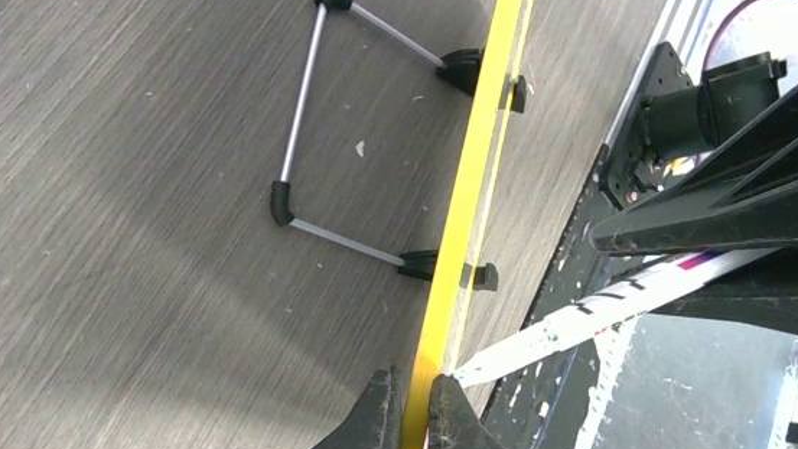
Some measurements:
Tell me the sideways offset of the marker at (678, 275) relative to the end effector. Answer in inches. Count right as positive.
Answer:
2.7
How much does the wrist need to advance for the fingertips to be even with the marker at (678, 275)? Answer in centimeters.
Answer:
2.7
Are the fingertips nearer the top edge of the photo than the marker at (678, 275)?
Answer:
no
